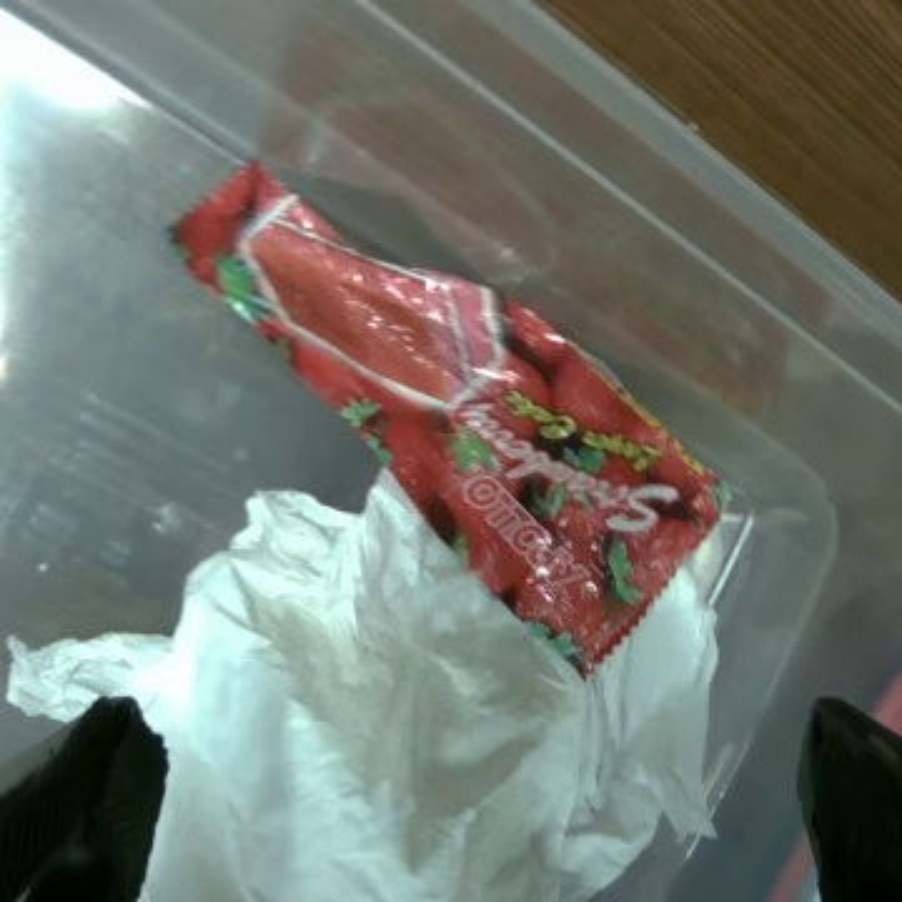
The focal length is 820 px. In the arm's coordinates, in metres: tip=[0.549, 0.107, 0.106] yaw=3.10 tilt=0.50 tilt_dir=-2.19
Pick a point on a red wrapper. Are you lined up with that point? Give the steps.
Red wrapper: at (544, 474)
Where the gripper would land: (369, 594)
Offset right in the picture ≈ 0.041 m
Offset up in the picture ≈ 0.025 m
Picture right, in the arm's axes = (cos(yaw), sin(yaw)) = (cos(3.10), sin(3.10)) = (-0.999, 0.042)
Picture up, in the arm's axes = (-sin(yaw), cos(yaw)) = (-0.042, -0.999)
Move = offset right × picture right + offset up × picture up = 0.041 × (-0.999, 0.042) + 0.025 × (-0.042, -0.999) = (-0.042, -0.023) m
New position = tip + move = (0.549, 0.107) + (-0.042, -0.023) = (0.507, 0.084) m
Distance to move = √((-0.042)² + (-0.023)²) = 0.048 m
Lined up (within 0.02 m)? 0.048 ≥ 0.02, so no
